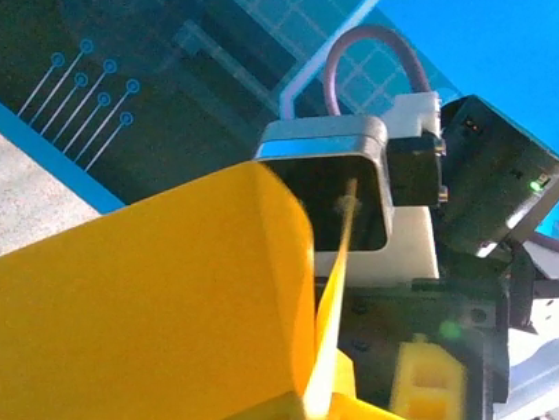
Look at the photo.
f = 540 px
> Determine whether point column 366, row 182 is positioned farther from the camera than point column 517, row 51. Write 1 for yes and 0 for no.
0
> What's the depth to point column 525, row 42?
~62.8 centimetres
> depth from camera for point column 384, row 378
~18.4 centimetres
